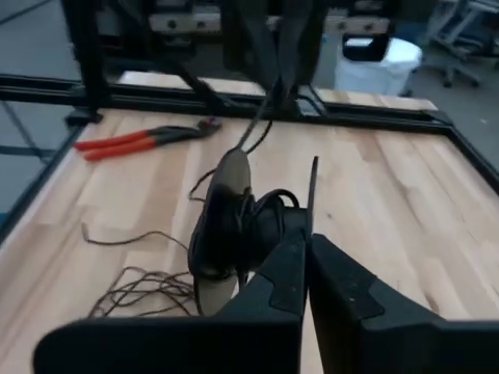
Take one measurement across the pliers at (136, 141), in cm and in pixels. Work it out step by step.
True size ~ 22.0 cm
Edges: (90, 150), (220, 126)
Apparent size = sqrt((220 - 90)**2 + (150 - 126)**2) = 132 px
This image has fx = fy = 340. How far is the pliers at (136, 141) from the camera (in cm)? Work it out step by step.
Depth = focal length * true size / apparent size = 340 * 22.0 / 132 = 56.7 cm
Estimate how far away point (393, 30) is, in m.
0.24
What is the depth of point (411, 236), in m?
0.48
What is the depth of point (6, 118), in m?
1.86
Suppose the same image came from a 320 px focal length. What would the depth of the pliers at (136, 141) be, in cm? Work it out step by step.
Depth = focal length * true size / apparent size = 320 * 22.0 / 132 = 53.3 cm
